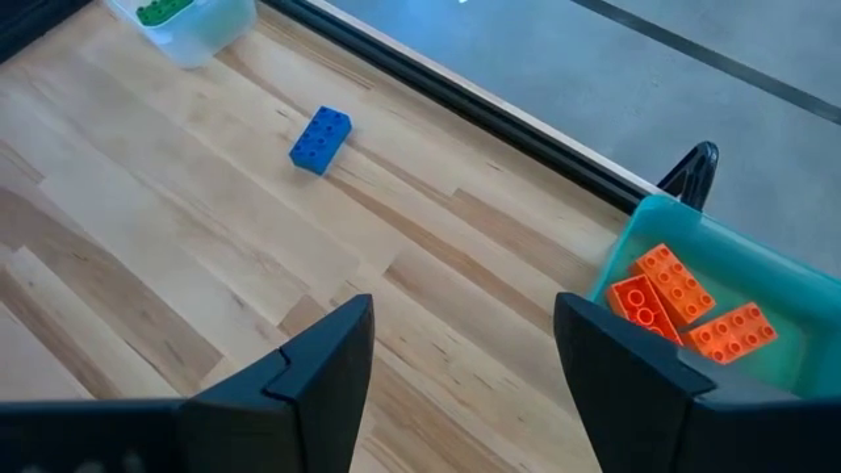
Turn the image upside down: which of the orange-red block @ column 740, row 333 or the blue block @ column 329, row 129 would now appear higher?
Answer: the orange-red block
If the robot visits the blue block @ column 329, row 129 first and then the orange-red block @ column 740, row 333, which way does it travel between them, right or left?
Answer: right
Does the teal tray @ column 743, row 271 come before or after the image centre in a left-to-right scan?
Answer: after
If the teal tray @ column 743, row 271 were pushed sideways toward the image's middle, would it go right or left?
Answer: left
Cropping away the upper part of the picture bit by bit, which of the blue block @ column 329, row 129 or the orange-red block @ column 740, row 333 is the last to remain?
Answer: the orange-red block
